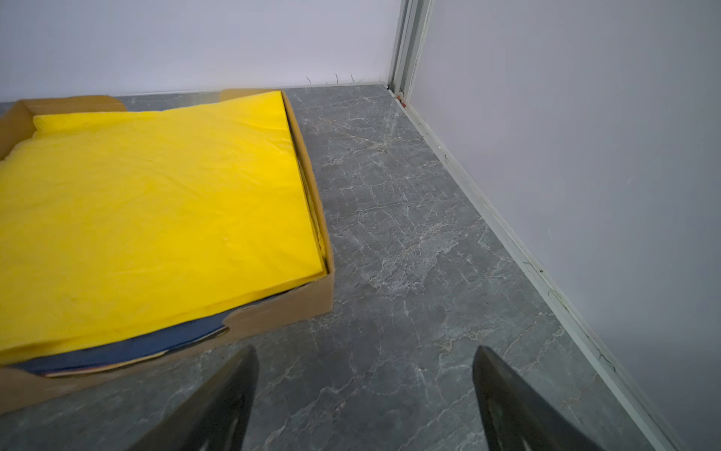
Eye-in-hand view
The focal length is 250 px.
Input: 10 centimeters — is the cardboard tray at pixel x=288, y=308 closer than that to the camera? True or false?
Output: false
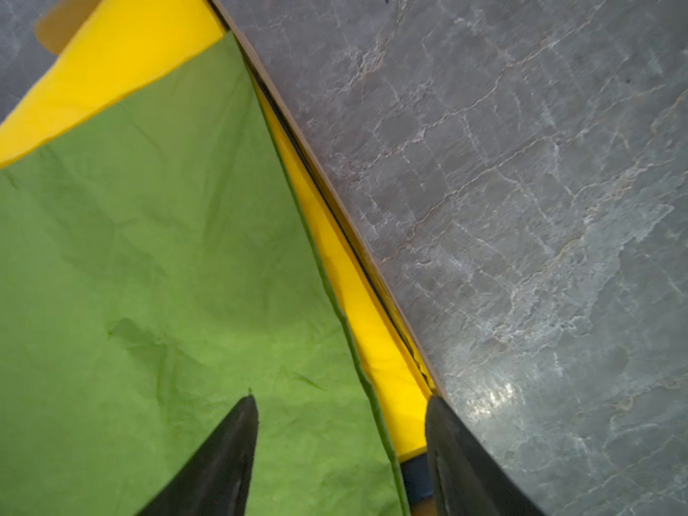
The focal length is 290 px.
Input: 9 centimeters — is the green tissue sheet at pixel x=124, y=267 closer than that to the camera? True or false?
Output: false
